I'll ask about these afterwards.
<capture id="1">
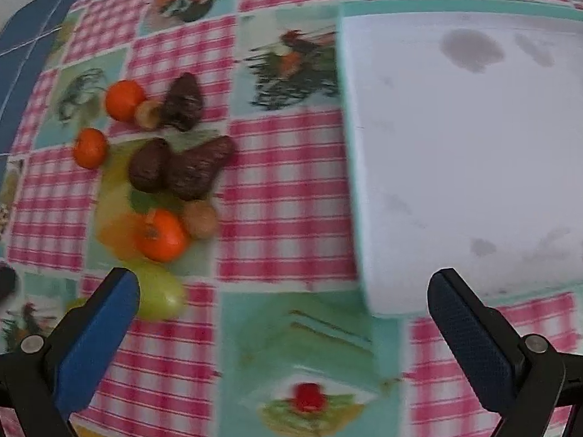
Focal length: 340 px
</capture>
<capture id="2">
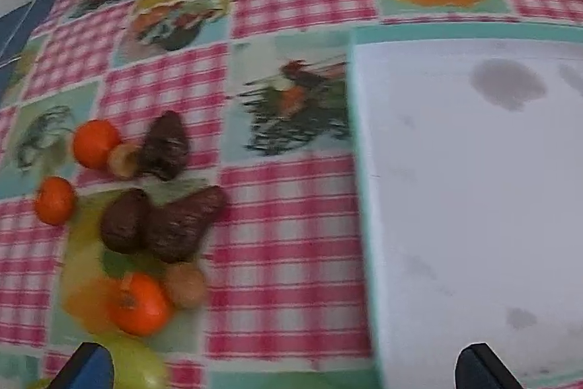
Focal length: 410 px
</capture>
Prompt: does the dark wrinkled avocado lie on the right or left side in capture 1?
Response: left

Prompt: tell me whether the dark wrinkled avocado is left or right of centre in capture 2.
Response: left

